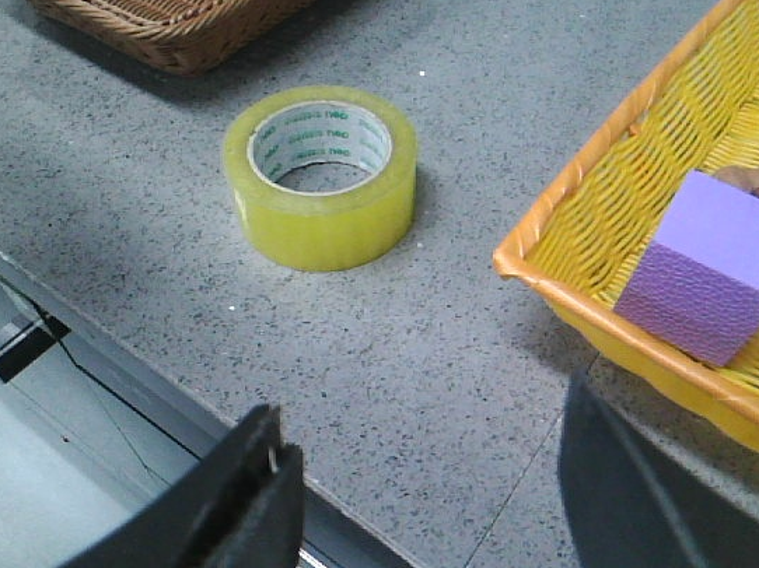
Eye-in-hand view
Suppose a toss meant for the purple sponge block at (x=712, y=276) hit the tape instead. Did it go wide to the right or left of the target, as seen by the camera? left
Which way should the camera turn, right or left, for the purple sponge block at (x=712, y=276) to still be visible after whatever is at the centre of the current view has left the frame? right
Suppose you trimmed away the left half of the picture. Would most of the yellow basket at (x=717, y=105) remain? yes
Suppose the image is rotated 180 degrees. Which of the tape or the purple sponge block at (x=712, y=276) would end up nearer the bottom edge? the tape
